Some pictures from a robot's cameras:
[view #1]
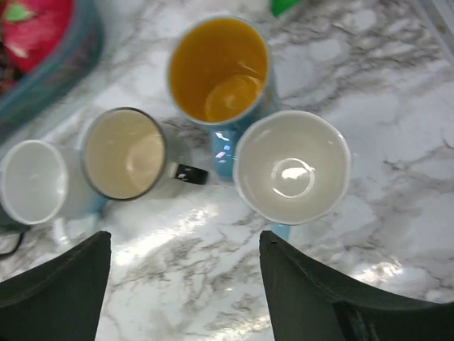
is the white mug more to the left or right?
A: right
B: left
B
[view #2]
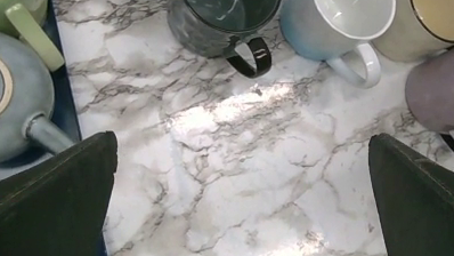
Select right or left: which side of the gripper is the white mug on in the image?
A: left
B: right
B
